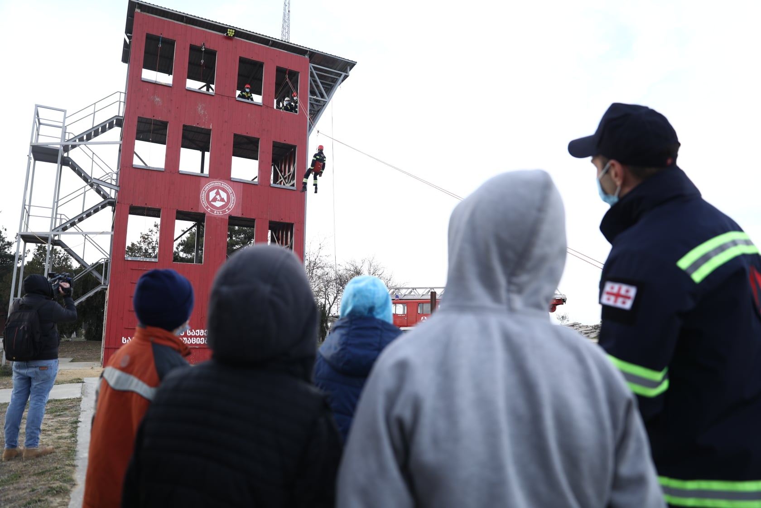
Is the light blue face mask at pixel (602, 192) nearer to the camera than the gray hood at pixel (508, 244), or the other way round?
the gray hood
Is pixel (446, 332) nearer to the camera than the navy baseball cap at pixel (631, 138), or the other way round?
pixel (446, 332)
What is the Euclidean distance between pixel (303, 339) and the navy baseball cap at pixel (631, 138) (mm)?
approx. 950 mm
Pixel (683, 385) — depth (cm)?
approx. 136.5 cm
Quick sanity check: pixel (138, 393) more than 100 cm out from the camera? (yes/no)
yes
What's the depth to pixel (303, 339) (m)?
approx. 1.248 m
